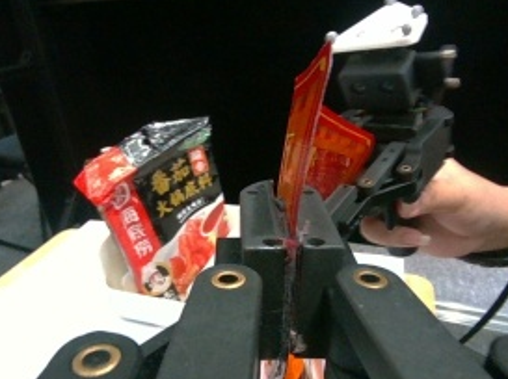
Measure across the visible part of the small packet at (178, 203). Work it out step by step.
Physical span: about 13.0 cm
Endpoints: (117, 240), (218, 180)
Span in pixels = sqrt((218 - 117)^2 + (240 - 180)^2) = 117 px
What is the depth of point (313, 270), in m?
0.080
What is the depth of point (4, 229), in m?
2.002
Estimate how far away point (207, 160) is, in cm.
45.2
